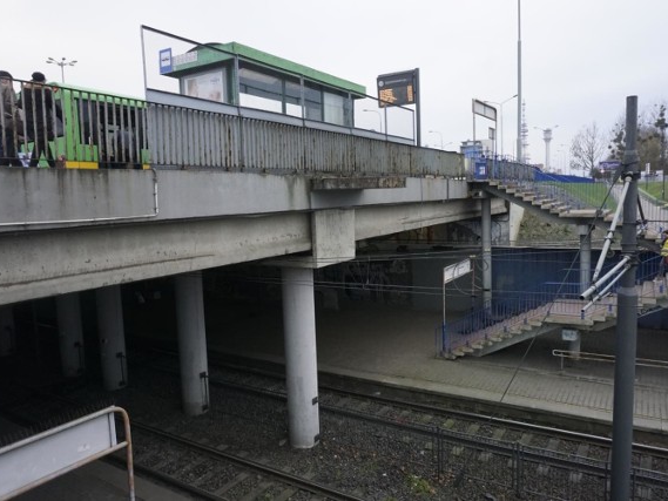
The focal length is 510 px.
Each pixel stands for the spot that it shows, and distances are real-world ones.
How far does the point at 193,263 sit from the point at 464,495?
5.89 m

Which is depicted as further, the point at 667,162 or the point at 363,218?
the point at 667,162

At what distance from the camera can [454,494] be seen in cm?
865

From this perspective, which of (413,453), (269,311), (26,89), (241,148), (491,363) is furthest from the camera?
(269,311)

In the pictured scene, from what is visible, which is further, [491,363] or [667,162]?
[667,162]

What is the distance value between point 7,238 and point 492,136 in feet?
66.1

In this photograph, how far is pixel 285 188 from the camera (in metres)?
9.08

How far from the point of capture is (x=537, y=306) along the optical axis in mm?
15998

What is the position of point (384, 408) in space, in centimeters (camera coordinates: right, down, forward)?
(121, 379, 1228)

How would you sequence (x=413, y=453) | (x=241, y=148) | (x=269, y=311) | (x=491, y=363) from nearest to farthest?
1. (x=241, y=148)
2. (x=413, y=453)
3. (x=491, y=363)
4. (x=269, y=311)

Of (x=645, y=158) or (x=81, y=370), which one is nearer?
(x=81, y=370)

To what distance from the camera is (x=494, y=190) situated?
57.8 feet

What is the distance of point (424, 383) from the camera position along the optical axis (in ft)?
43.3

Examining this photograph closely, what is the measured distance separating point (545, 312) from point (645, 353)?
3317 mm

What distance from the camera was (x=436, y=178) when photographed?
1517 centimetres

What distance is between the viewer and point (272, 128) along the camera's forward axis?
910cm

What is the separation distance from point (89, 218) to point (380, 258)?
1580 centimetres

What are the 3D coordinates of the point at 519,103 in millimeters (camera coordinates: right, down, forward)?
(8630, -6824, 23782)

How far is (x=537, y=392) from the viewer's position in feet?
40.3

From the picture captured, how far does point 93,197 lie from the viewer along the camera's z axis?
5.80 meters

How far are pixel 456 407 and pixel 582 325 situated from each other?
412 cm

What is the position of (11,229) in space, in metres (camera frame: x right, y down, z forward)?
(-3.17, -0.21, 5.10)

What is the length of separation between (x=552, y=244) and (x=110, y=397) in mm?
15410
